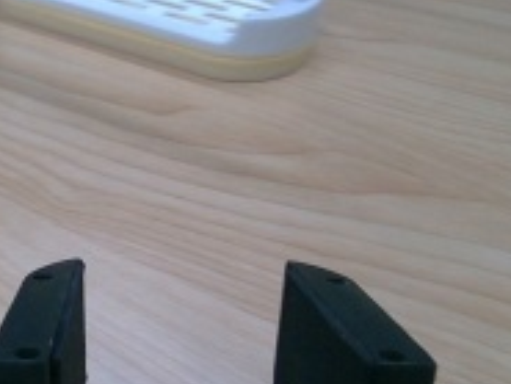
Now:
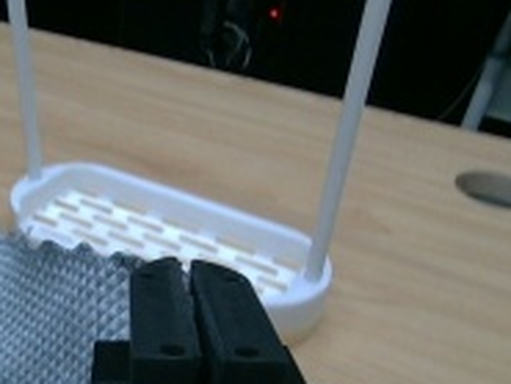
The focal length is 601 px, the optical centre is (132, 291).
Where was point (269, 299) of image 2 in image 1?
[253, 17]
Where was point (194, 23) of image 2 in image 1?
out of view
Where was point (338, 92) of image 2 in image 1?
out of view
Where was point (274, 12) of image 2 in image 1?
out of view
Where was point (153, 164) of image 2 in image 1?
out of view
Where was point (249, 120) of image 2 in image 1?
out of view
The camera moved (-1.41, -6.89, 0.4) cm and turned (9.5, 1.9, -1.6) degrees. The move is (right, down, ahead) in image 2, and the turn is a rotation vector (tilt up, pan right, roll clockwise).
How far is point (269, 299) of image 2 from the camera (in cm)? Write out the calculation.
Match in image 1: (253, 17)
Lens distortion: small
With the camera's turn undone = (253, 17) rotated by (-9.5, -1.9, 1.6) degrees = (232, 134)
Disparity in y = 134 - 299 = -165 px
Pixels from centre = 134 - 291 = -157 px
Depth = (focal length × move down - pixels from centre × move ahead) / disparity = (601 × (-6.89) - (-157) × 0.4) / (-165) = (-4140.89 - (-62.8)) / (-165) = -4078.09 / (-165) = 24.7 cm
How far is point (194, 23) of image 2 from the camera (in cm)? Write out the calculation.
Match in image 1: out of view, so can't triangulate
Estimated depth ≈ 149.7 cm
